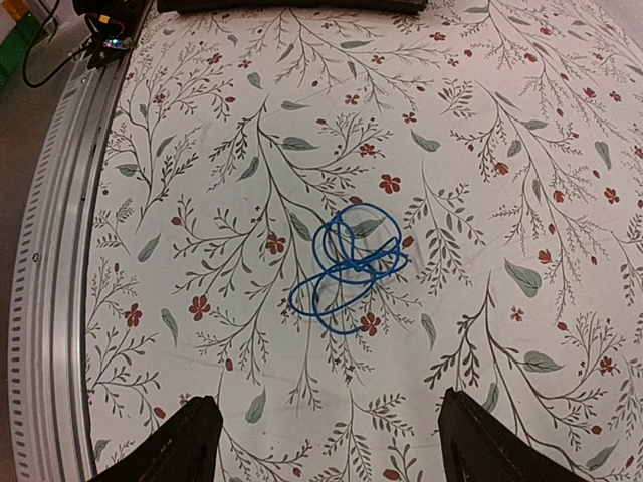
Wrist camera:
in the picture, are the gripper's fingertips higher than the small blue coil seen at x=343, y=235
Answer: no
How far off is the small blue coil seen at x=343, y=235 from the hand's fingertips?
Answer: 159 mm
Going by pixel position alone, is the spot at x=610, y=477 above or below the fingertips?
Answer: below
